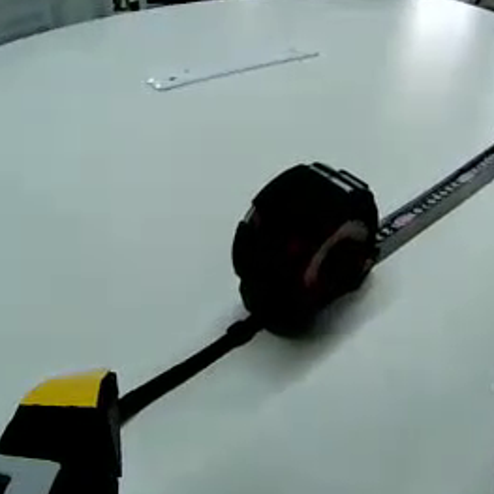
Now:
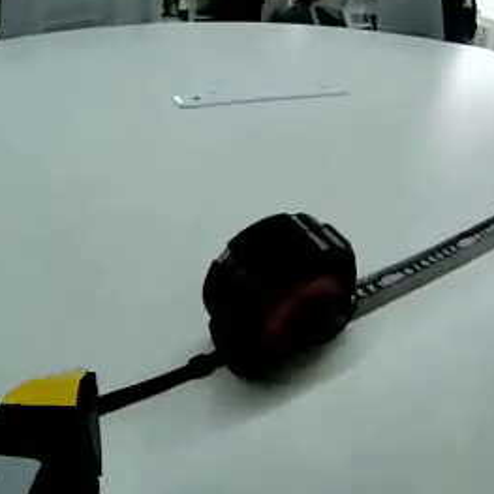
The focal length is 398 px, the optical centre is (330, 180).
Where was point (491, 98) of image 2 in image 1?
[456, 43]
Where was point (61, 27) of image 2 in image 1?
[18, 36]
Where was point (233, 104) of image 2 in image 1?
[209, 79]
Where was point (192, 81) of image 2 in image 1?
[161, 65]
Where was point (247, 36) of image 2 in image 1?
[206, 14]
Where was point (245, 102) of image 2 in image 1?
[219, 76]
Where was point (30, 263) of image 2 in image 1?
[40, 269]
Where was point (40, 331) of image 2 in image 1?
[65, 335]
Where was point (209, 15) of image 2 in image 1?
[160, 2]
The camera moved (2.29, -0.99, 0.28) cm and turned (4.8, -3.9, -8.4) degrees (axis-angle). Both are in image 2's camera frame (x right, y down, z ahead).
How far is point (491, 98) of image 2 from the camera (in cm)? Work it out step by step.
Match in image 1: (456, 43)
Lens distortion: too large to triangulate
Estimated depth: about 90.6 cm
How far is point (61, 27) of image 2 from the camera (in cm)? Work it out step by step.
Match in image 1: (18, 36)
Lens distortion: too large to triangulate
Estimated depth: about 82.2 cm
